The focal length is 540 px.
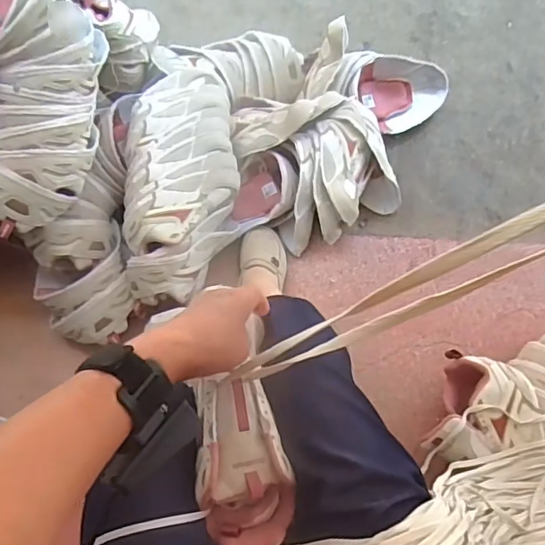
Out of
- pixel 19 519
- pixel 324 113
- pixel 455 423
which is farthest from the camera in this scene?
pixel 324 113

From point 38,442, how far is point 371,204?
898 mm

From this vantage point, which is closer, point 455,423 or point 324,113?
point 455,423

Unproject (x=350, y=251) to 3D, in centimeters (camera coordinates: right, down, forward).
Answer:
(15.1, -4.1, 105.1)

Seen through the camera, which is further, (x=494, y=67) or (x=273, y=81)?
(x=494, y=67)

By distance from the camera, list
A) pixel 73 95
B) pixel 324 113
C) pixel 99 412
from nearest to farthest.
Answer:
pixel 99 412 → pixel 73 95 → pixel 324 113

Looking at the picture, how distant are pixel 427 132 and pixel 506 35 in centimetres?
46.8

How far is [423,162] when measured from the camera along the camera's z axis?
46.12 inches

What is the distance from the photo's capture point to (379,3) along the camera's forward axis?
1498mm

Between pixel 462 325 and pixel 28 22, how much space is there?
0.902 meters

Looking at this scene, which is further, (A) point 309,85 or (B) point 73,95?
(A) point 309,85

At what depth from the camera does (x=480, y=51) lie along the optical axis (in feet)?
4.585

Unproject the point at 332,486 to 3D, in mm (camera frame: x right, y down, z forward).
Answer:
(50, 180, 456)

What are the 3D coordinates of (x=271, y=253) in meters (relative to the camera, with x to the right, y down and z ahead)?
(-0.002, -0.035, 0.979)

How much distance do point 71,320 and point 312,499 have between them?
57.8 centimetres

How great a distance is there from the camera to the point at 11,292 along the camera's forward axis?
0.990 meters

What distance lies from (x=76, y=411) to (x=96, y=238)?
0.664m

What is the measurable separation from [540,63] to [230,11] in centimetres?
83.4

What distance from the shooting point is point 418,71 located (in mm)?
1199

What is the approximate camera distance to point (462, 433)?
0.769 m

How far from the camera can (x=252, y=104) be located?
44.99 inches

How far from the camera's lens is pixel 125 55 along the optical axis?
1122 mm

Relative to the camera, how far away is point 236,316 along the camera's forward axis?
410 mm
